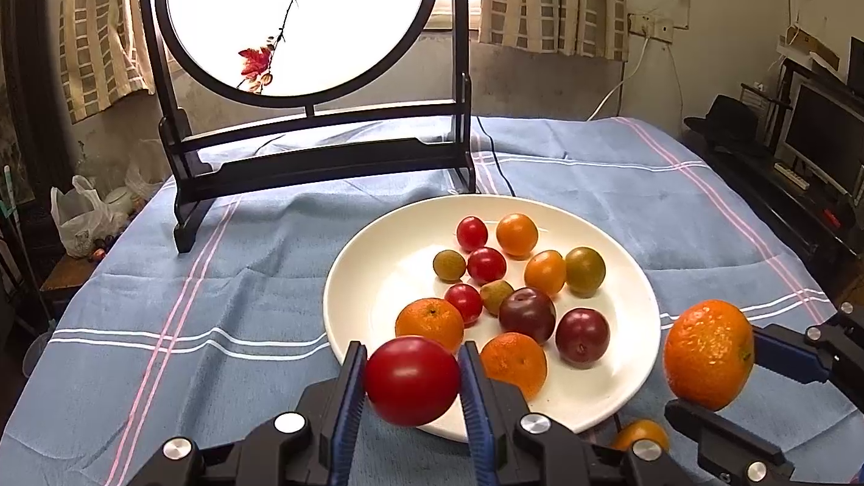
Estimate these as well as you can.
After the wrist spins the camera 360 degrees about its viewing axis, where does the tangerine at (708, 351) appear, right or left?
right
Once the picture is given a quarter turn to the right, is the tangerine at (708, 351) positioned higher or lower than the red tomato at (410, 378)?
lower
